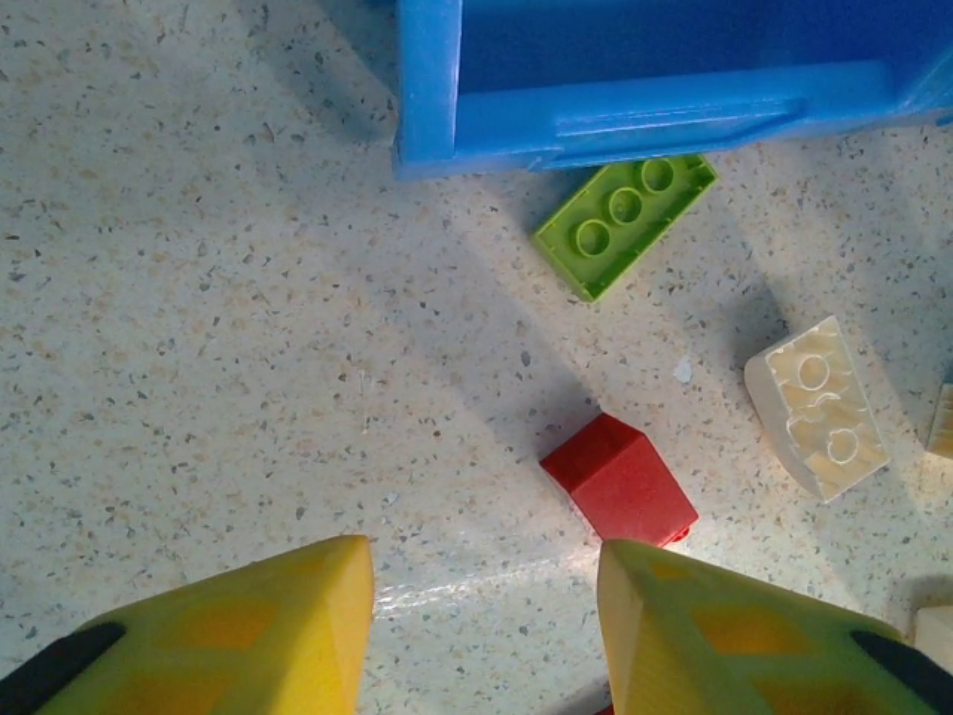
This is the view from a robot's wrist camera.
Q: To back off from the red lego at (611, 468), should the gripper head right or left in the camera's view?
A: left
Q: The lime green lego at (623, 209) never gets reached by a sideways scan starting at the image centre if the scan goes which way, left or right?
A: left
